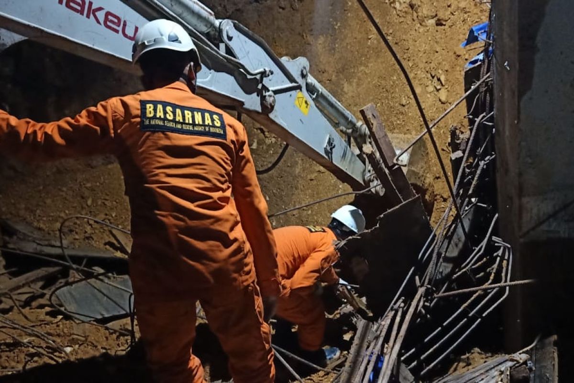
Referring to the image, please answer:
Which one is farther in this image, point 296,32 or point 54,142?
point 296,32

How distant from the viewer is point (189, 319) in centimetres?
287

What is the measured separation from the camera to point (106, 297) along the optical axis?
481cm

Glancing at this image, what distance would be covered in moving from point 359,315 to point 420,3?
4513mm

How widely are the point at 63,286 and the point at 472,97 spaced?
454 cm

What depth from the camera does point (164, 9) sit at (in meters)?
2.96

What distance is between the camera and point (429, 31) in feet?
23.9

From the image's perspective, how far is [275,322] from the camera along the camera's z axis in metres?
4.92

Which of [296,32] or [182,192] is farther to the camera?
[296,32]

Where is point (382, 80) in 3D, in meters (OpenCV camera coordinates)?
(1.15, -1.33, 7.03)

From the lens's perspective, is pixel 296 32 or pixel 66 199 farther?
pixel 296 32

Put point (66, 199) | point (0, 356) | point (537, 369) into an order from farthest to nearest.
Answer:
1. point (66, 199)
2. point (0, 356)
3. point (537, 369)

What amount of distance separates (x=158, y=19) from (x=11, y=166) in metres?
3.95

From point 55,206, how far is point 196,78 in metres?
3.59

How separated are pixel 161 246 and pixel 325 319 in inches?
84.9

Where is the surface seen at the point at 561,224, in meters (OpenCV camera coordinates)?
(1.48, 0.18, 3.16)

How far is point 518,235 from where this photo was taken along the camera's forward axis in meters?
3.30

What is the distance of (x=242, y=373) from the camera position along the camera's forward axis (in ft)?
9.93

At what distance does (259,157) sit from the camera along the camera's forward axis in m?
6.75

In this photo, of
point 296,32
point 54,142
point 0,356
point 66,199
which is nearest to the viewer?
point 54,142

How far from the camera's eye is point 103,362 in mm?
4168

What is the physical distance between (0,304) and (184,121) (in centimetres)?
291

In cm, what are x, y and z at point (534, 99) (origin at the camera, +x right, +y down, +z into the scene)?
(127, -47, 301)
